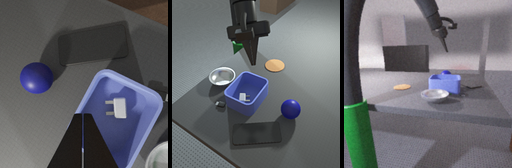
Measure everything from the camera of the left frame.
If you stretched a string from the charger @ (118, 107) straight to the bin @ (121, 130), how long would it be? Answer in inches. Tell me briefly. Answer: My estimate is 2.1 inches.
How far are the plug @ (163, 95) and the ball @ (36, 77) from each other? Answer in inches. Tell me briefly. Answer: About 9.7 inches, straight-line.
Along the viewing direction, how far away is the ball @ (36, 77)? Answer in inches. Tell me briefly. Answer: Roughly 9.1 inches from the viewpoint.
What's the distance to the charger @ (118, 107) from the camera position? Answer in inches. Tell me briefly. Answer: Maybe 9.5 inches.
